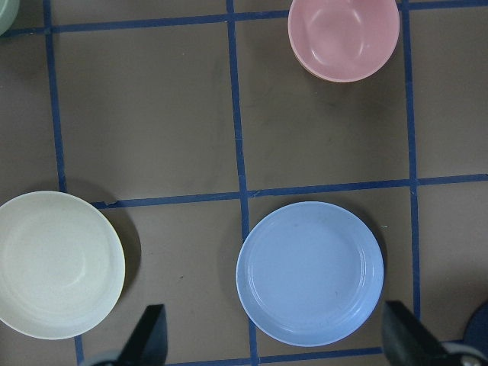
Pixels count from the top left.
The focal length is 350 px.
Operator: Find the true width of the blue plate at (310,272). Give it in centimetres.
Robot: approx. 20.4 cm
Operator: what is distance of the blue plate at (310,272) to the camera
Give it in centimetres.
Robot: approx. 49.9 cm
